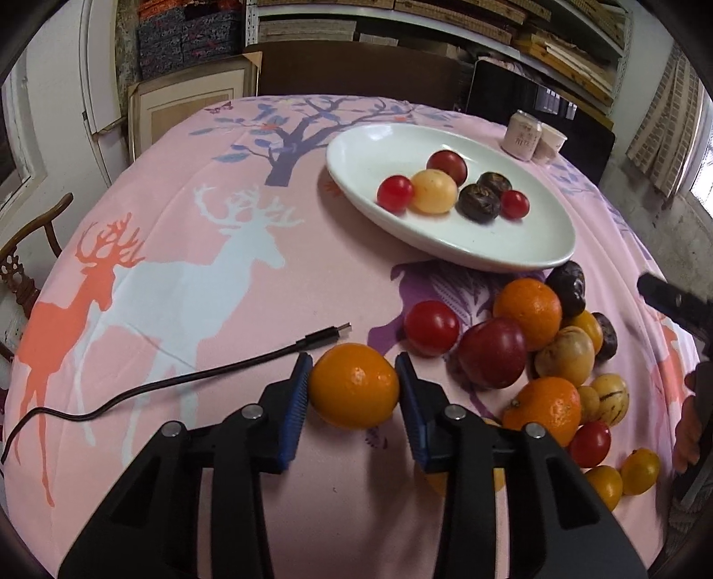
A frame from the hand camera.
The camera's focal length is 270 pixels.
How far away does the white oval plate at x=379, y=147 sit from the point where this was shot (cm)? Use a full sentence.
The depth of the white oval plate at x=379, y=147 is 27.8 cm.
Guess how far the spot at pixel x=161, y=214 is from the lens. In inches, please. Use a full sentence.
The estimated depth of the spot at pixel x=161, y=214 from the camera is 7.4 in.
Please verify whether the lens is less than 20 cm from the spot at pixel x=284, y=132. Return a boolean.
False
